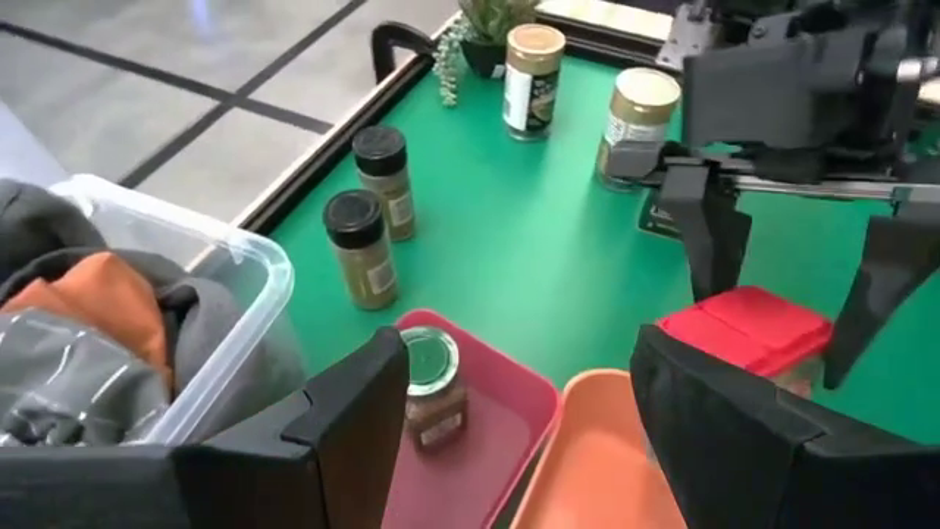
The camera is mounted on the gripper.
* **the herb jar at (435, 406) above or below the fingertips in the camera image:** below
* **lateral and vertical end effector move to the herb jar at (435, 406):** left: 3.4 cm, down: 11.6 cm
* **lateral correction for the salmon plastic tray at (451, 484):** left: 2.7 cm
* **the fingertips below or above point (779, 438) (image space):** above
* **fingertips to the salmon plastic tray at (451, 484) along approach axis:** 16.5 cm
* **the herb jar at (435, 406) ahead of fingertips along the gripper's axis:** 13.9 cm
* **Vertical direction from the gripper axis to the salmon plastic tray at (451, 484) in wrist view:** down
